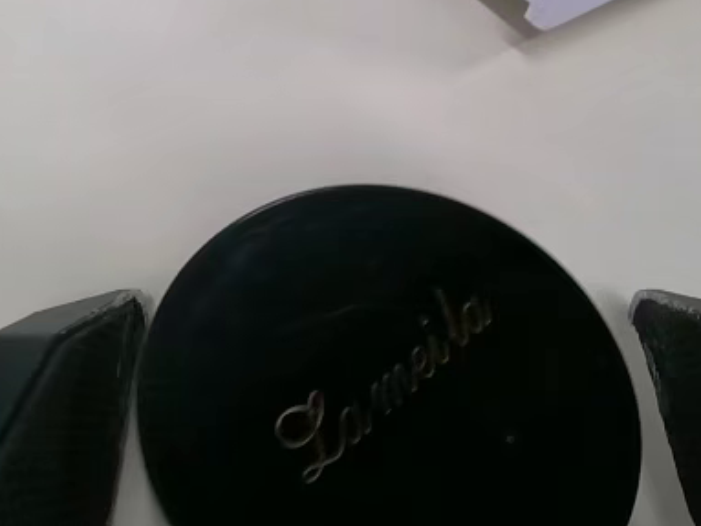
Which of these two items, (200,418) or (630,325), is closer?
(200,418)

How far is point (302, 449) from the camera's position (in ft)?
0.242

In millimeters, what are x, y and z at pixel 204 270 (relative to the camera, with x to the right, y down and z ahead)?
(-18, 1, 85)

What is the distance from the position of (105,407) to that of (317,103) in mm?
74

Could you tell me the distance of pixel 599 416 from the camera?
0.081 metres

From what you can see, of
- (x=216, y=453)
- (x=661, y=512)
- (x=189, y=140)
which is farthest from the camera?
(x=189, y=140)

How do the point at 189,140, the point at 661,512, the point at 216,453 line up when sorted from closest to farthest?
1. the point at 216,453
2. the point at 661,512
3. the point at 189,140

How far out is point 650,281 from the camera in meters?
0.120

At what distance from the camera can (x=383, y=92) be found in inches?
5.48

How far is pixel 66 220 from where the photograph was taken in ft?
0.377

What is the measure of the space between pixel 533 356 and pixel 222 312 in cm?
3.6

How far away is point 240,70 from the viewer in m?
0.139

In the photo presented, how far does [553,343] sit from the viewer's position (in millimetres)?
85

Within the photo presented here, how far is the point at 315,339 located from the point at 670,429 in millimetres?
49

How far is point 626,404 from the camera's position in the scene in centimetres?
8.2

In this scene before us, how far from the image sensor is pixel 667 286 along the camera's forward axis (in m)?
0.119

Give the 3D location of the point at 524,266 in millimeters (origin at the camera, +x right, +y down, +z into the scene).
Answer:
(22, 0, 90)

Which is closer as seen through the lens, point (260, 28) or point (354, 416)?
point (354, 416)

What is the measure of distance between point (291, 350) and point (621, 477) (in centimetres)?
3.8

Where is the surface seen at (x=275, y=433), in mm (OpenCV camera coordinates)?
(-8, 18, 74)

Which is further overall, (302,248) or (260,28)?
(260,28)

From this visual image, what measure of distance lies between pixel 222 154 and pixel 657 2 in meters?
0.110

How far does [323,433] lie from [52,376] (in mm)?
28
